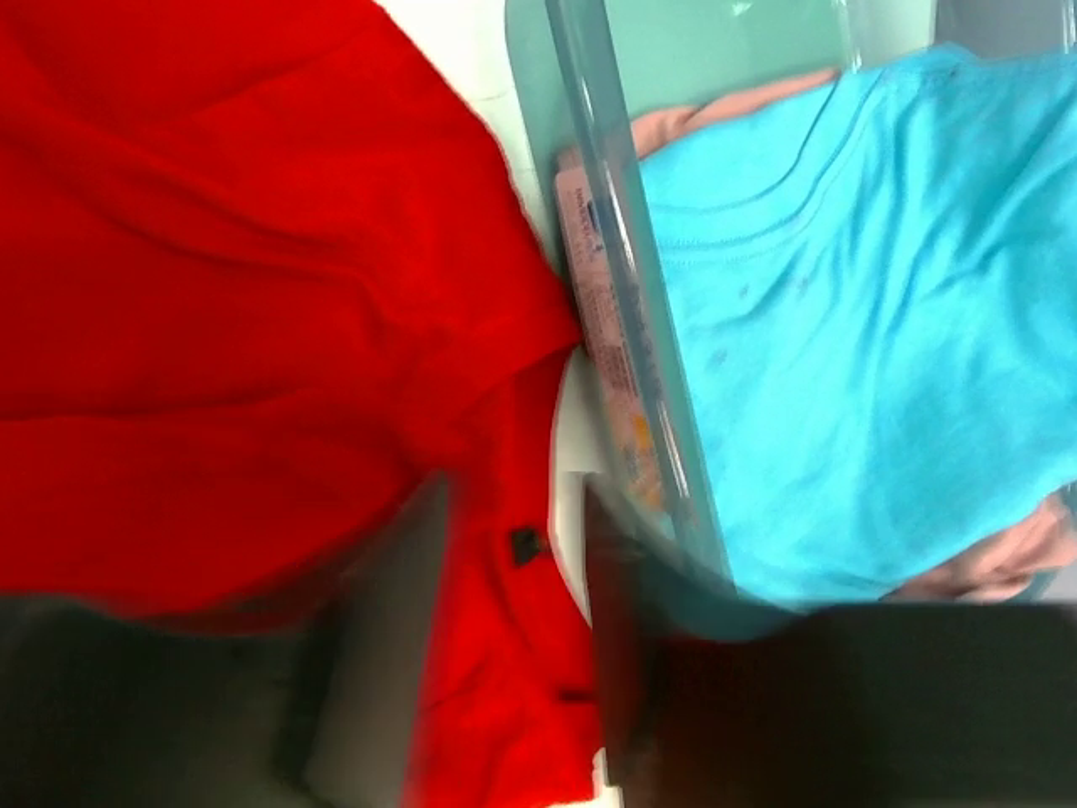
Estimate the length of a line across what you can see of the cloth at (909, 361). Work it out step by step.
Real size ≈ 22.0 cm
Endpoints: (850, 75), (951, 558)
Apparent size = √((951 − 850)² + (558 − 75)²) = 493 px
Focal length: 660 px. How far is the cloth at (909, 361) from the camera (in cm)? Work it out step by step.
Distance = focal length × real size ÷ apparent size = 660 × 22.0 ÷ 493 = 29.5 cm
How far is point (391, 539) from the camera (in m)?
0.103
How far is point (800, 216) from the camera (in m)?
0.277
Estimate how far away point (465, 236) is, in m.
0.233
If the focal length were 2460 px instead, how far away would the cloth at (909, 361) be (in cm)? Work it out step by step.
Distance = focal length × real size ÷ apparent size = 2460 × 22.0 ÷ 493 = 109.8 cm
